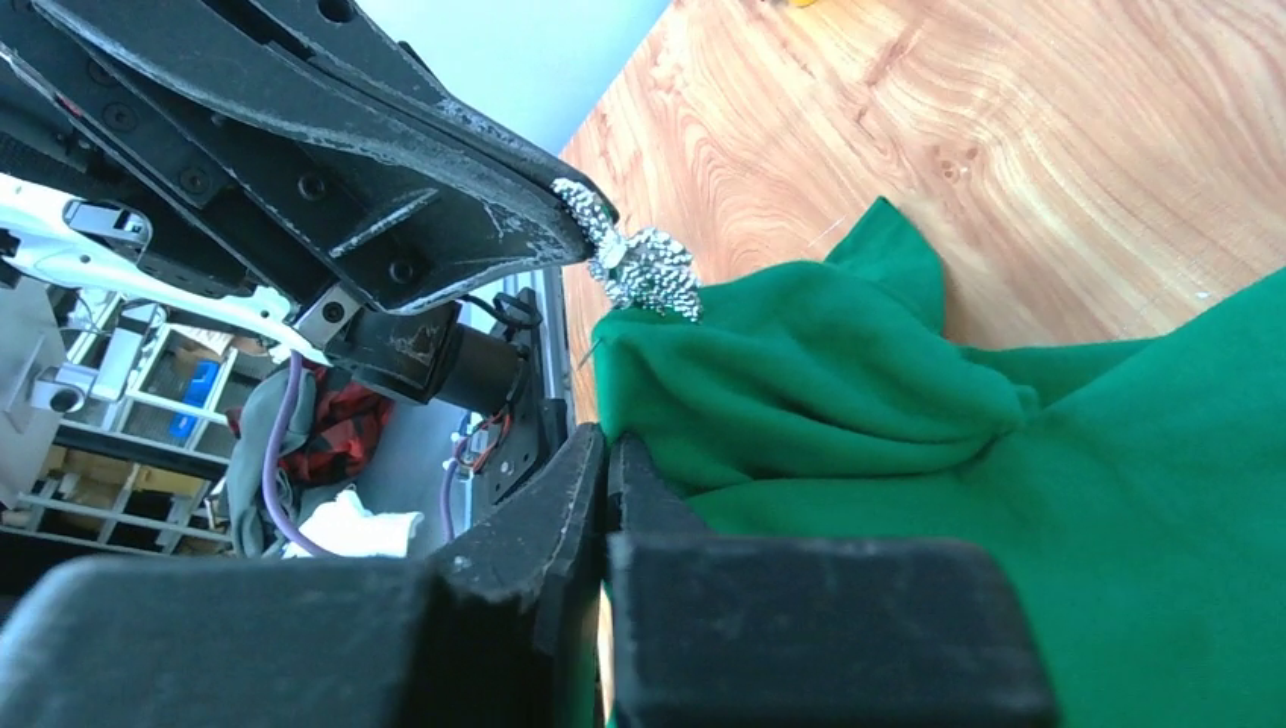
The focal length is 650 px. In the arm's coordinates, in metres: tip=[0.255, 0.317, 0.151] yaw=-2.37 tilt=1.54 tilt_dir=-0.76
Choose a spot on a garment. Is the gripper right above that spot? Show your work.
Garment: pixel (833, 425)
Where the gripper would land: (926, 571)
Gap right in the image ≈ 0.013 m (measured in the arm's xy plane; from this camera angle, the point appears left of the landing spot)
Gap up in the image ≈ 0.026 m
Image right, in the arm's axes = (cos(yaw), sin(yaw)) = (cos(-2.37), sin(-2.37)) = (-0.717, -0.697)
Image up, in the arm's axes = (-sin(yaw), cos(yaw)) = (0.697, -0.717)
Move = gap right × image right + gap up × image up = 0.013 × (-0.717, -0.697) + 0.026 × (0.697, -0.717) = (0.009, -0.028) m
Target = tip + move = (0.255, 0.317) + (0.009, -0.028) = (0.264, 0.289) m
Length of the move = √(0.009² + (-0.028)²) = 0.029 m
Lined up (within 0.02 m)? 0.029 ≥ 0.02, so no
